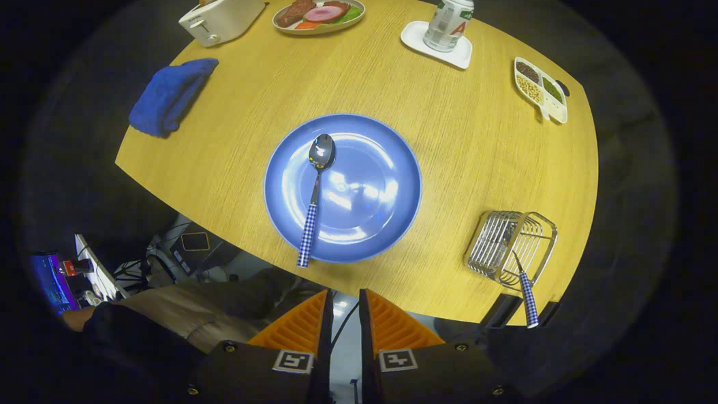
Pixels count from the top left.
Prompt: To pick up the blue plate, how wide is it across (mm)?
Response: 204 millimetres

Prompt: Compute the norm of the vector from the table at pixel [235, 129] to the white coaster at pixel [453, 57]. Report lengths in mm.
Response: 421 millimetres

